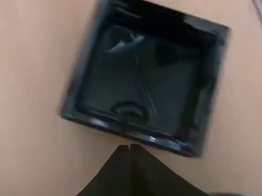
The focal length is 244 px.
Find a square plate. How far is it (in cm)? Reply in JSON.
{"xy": [146, 82], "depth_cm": 11.3}
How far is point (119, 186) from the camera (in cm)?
6.7
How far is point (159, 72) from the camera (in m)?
0.11
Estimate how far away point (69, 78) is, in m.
0.13
